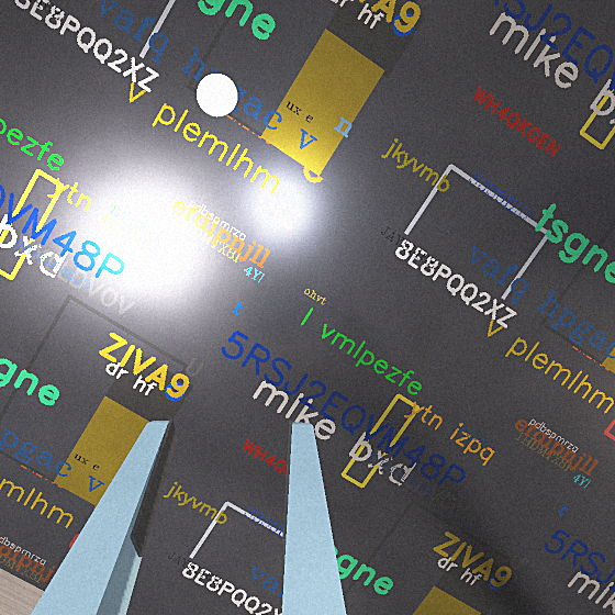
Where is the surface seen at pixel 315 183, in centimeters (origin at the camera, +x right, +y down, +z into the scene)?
(0.5, -7.6, 27.2)

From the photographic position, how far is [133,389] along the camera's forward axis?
290 mm

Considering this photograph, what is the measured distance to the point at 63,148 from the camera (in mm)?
266

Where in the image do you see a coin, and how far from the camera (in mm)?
(216,94), 262 mm

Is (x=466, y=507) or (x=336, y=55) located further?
(x=466, y=507)

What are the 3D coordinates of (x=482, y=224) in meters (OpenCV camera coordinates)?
(0.110, -0.052, 0.278)

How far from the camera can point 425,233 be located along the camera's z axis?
0.278 meters

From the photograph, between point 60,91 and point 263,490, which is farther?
point 263,490

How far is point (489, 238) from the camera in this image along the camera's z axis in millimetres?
280

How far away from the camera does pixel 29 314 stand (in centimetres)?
28.1

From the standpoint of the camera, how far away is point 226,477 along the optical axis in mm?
301

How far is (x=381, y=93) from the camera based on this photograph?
0.870ft

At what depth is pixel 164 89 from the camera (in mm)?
262

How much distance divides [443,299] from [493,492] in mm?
141

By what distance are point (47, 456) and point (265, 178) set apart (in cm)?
23.3

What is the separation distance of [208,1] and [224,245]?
0.457 ft

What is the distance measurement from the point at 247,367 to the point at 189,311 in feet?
0.170
